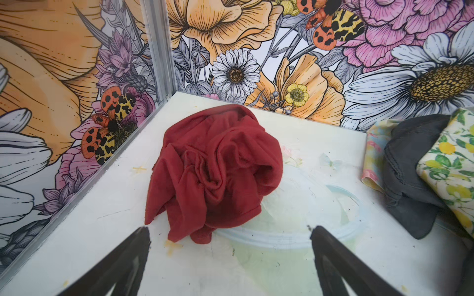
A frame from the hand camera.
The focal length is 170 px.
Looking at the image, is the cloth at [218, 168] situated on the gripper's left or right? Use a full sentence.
To reach the cloth at [218, 168], the hand has to go left.
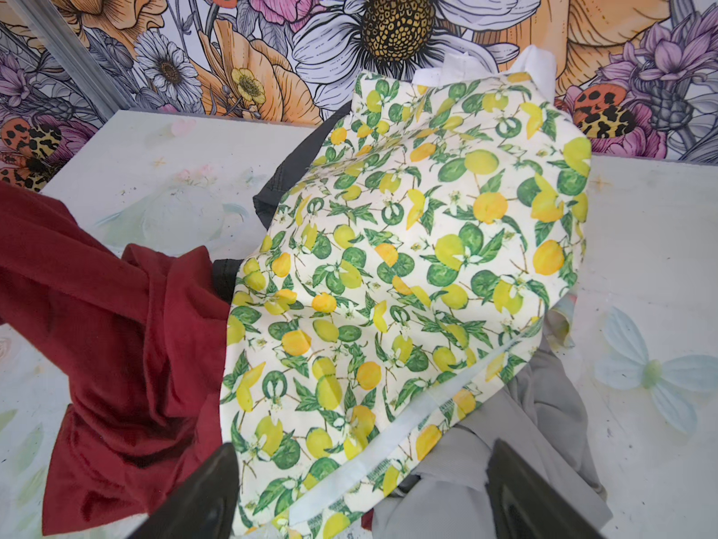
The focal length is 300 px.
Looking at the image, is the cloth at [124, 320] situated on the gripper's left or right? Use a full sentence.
To reach the cloth at [124, 320], the hand has to go left.
